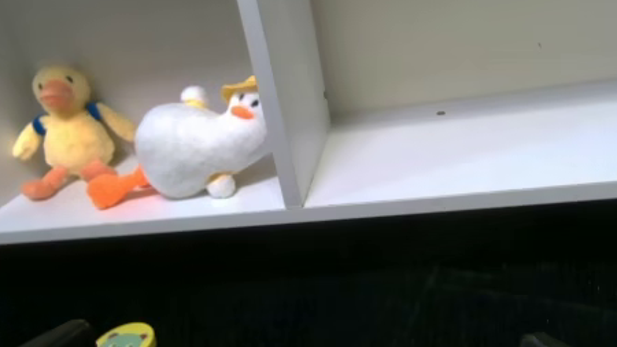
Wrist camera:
[request] If the picture were mirrored top-to-bottom, would the divider at (280, 66) then sit nearer the bottom edge than the duck at (70, 133)?
[reply] yes
[request] In standard image coordinates, where y grows downward, which of the divider at (280, 66) or the duck at (70, 133) has the larger y value?
[reply] the duck
[request] Which side of the duck at (70, 133) is the divider at (280, 66) not on, left or right?
[reply] left
[request] In the camera image, is it false that the divider at (280, 66) isn't on the duck at (70, 133)'s left?
[reply] no
